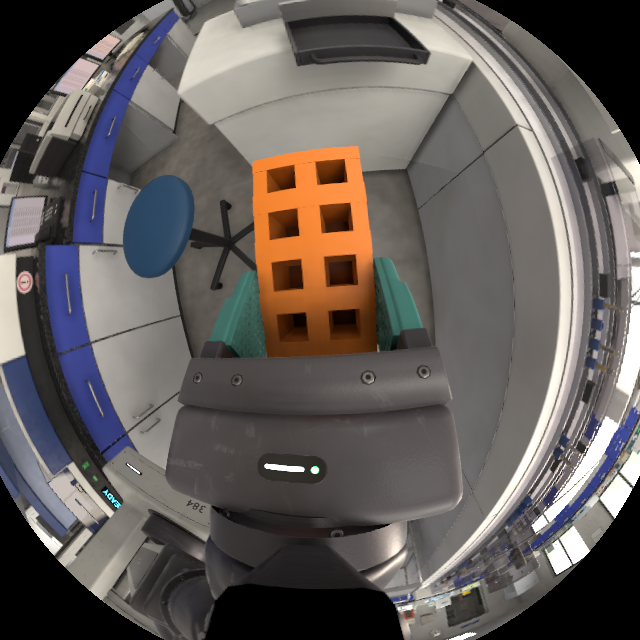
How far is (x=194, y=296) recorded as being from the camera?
1.134 metres

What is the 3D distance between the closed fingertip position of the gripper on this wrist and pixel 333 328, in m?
0.035

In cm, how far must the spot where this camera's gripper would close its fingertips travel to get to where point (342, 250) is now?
2.9

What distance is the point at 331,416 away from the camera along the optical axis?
5.7cm

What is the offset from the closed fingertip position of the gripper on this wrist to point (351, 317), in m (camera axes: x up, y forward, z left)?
(-0.018, 0.029, -0.025)

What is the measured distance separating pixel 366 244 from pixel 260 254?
0.197 feet

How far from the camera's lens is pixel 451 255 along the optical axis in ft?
2.310

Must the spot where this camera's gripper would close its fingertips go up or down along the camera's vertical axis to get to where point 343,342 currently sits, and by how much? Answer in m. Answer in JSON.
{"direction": "down", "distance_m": 0.033}

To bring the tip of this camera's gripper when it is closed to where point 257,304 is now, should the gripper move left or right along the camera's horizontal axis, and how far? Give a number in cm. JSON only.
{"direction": "left", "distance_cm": 3.4}

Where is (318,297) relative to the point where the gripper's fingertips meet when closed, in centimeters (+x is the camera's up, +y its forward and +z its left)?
(-0.8, -1.2, -0.1)

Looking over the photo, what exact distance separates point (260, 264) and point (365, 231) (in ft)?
0.204

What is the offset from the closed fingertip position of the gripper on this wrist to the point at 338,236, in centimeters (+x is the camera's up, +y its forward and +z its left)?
(2.5, -2.0, -1.2)

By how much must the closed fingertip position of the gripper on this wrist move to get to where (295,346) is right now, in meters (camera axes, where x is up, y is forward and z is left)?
(-0.036, -0.005, 0.013)

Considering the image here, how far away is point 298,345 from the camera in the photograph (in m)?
0.124

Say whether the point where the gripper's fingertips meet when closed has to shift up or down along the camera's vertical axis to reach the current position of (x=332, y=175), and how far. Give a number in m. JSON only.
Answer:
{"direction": "up", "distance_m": 0.078}

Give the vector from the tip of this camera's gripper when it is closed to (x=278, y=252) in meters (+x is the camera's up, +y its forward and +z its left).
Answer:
(0.018, -0.015, 0.022)

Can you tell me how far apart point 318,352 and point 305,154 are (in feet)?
0.396

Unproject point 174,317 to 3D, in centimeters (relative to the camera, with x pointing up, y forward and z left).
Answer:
(1.4, 102.6, 82.8)

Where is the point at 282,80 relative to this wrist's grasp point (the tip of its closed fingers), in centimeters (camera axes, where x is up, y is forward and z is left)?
(55.1, 14.2, 8.8)

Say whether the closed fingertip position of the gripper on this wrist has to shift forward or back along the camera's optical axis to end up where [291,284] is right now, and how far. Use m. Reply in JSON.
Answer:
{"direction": "forward", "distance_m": 0.029}
